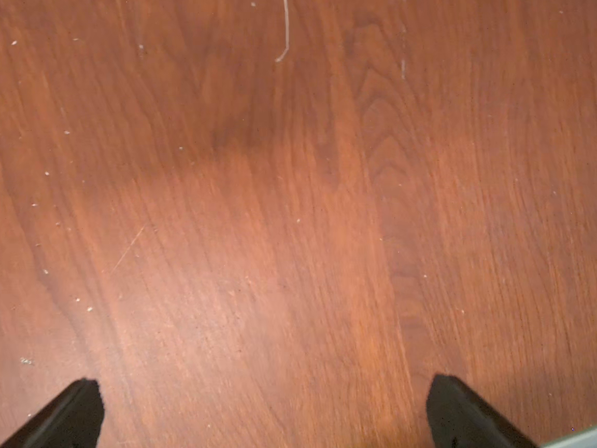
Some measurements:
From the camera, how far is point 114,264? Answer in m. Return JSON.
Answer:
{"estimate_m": 0.188}
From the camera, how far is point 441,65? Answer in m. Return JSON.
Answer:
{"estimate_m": 0.201}
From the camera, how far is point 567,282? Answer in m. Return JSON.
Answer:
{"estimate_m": 0.243}
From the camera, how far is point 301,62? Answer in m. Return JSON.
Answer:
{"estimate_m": 0.186}
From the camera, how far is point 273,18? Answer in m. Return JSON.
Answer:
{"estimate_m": 0.179}
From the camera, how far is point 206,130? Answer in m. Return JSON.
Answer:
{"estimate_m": 0.184}
